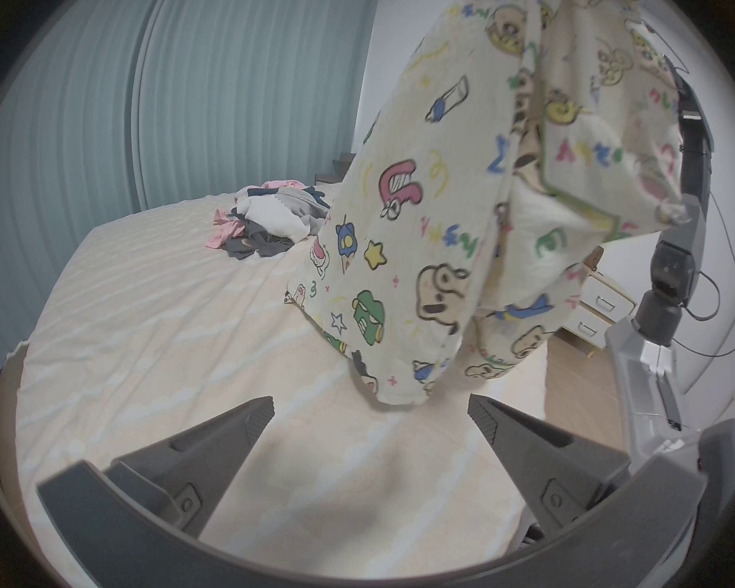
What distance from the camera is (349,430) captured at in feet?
0.54

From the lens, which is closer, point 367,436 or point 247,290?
point 367,436

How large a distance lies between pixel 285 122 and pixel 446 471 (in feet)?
6.11

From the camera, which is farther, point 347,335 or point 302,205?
point 302,205

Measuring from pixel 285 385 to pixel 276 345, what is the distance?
5.8cm

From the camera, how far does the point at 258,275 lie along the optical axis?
354 millimetres

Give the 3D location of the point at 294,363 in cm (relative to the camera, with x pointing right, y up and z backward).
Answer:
(-8.1, -7.7, -21.7)

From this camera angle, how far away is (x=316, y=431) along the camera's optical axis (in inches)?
6.27

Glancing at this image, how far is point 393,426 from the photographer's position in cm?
17.4

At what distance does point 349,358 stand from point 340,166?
201.7cm

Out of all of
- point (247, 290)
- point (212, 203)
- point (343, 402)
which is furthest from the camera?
point (212, 203)

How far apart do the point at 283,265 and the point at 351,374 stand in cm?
27.1

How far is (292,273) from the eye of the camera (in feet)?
1.23

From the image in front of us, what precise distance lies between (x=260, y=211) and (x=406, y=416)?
47.2cm

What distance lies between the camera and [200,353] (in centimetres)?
19.6

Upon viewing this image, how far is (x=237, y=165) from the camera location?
3.642 feet

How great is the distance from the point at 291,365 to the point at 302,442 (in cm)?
8.4

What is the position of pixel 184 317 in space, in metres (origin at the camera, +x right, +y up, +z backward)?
(-0.259, -0.032, -0.234)

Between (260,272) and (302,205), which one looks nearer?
(260,272)

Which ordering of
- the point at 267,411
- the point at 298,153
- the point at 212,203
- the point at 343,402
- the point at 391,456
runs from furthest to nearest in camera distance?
the point at 298,153
the point at 212,203
the point at 343,402
the point at 391,456
the point at 267,411

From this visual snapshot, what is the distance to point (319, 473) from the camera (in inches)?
5.07

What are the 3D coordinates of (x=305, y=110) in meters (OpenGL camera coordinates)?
(-0.477, 1.400, -1.228)

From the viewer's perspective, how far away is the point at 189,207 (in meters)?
0.69
